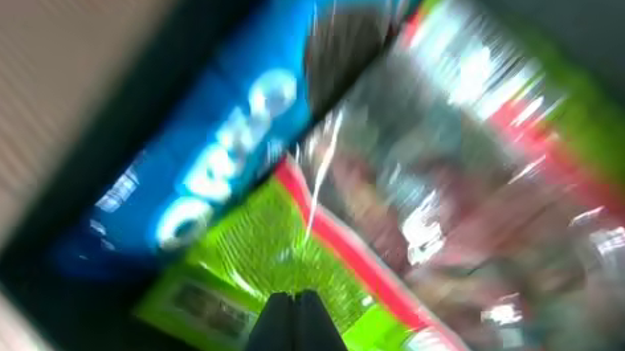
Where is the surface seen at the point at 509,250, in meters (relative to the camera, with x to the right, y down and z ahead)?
(0.070, 0.027, 0.159)

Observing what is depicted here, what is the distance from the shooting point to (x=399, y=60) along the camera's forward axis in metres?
0.156

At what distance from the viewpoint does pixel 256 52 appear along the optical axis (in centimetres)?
14.9

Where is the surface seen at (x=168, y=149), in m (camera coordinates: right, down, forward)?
(-0.053, -0.010, 0.156)

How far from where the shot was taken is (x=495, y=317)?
0.162 m

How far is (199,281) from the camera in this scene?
0.178 m

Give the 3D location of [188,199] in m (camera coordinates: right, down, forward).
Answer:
(-0.048, 0.009, 0.163)

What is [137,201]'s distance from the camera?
0.527 ft

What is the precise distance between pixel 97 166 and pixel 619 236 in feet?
0.596

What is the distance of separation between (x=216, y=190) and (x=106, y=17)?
11.5cm

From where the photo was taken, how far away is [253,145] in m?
0.158

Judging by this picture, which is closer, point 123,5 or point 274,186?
point 274,186

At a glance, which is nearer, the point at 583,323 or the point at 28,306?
the point at 28,306

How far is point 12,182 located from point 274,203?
16.0cm

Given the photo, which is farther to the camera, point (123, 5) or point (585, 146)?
point (123, 5)

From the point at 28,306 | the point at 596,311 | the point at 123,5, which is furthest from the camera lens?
the point at 123,5

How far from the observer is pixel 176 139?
0.155m

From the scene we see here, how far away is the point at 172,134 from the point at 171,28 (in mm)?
41

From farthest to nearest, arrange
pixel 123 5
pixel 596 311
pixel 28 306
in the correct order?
pixel 123 5, pixel 596 311, pixel 28 306

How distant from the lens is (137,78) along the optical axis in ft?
0.430

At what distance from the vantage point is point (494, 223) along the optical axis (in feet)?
0.520
